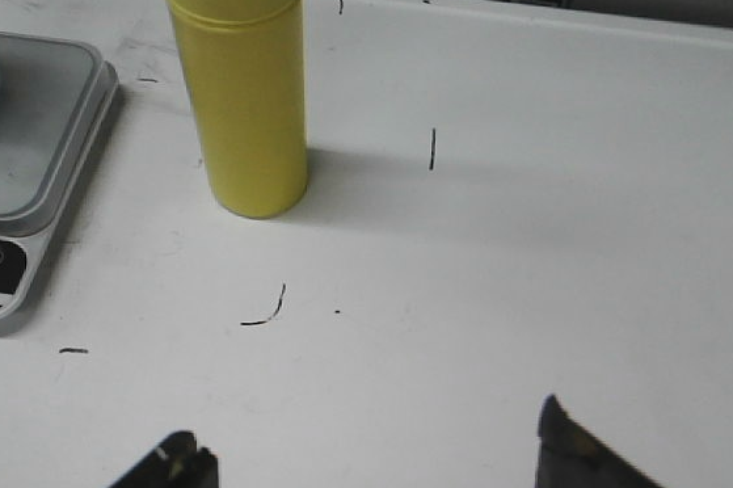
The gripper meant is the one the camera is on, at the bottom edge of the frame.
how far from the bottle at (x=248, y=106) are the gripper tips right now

~258 millimetres.

